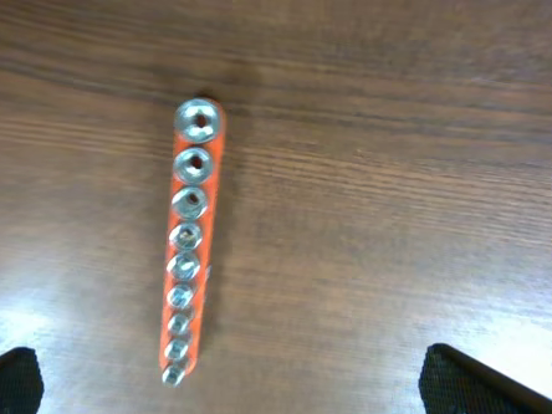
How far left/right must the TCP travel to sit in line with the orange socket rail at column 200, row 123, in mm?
The side-to-side move that centers the gripper on the orange socket rail at column 200, row 123 is 11 millimeters left.
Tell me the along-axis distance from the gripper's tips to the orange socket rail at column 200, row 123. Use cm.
To be level with the orange socket rail at column 200, row 123, the gripper must still advance 8.0 centimeters.
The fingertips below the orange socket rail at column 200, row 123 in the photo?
Yes.
